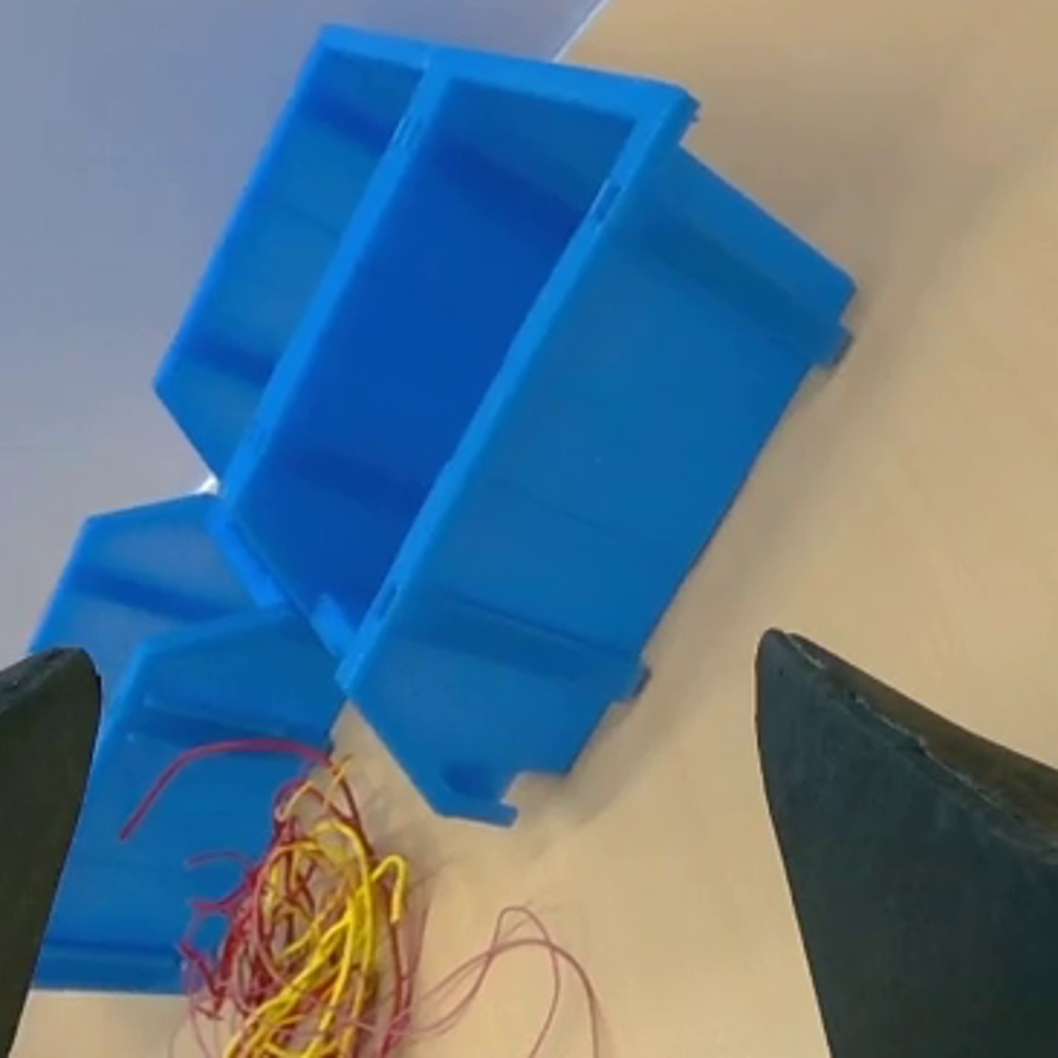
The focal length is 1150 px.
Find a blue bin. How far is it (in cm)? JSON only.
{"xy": [203, 651], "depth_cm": 50.9}
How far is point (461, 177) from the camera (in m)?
0.447
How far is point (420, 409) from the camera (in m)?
0.481
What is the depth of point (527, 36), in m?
0.583
